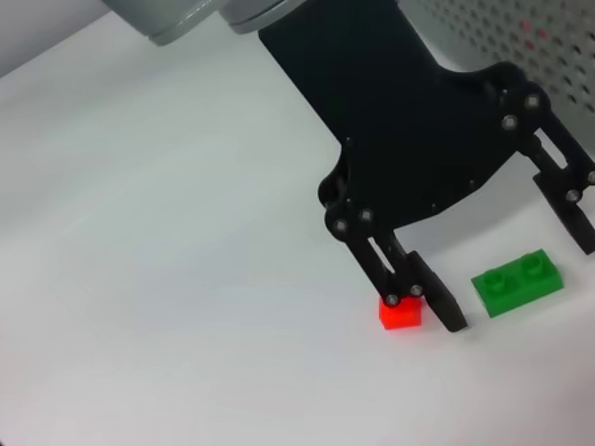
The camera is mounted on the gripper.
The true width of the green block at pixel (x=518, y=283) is 2 cm.
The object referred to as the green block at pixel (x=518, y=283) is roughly 3 cm long.
